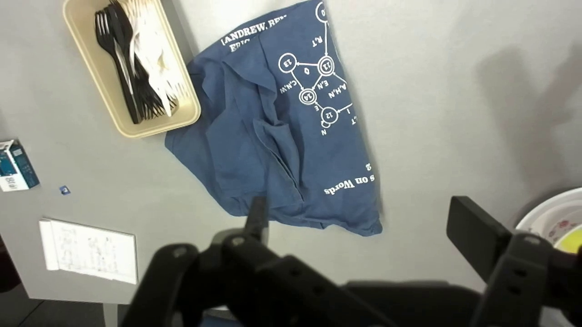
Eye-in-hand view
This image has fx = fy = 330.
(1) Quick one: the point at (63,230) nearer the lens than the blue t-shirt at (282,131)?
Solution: No.
